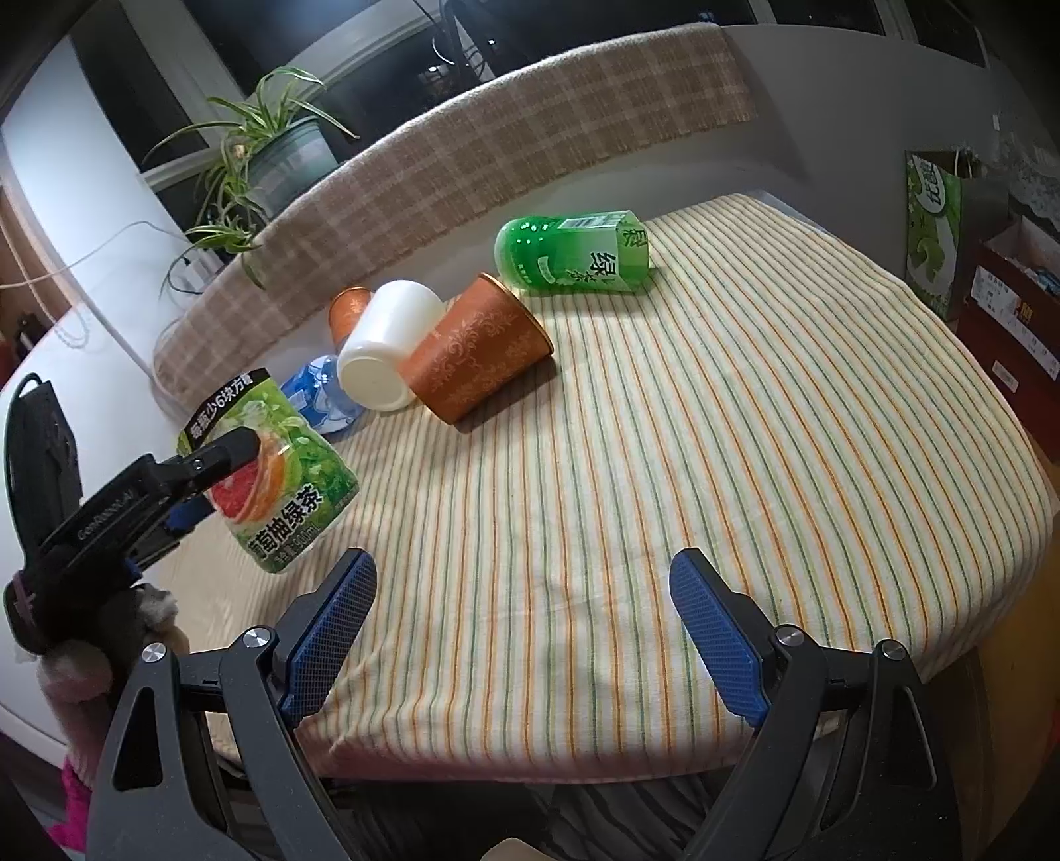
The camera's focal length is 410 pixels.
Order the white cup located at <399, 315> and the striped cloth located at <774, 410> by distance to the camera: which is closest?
the striped cloth
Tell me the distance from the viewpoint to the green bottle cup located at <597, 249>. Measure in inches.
10.5 in
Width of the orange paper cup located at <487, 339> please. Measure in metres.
0.058 m
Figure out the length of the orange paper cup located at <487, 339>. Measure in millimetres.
85 mm
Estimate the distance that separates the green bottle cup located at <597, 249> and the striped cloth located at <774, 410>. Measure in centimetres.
16.8 cm
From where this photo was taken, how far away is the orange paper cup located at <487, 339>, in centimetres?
24.1 cm
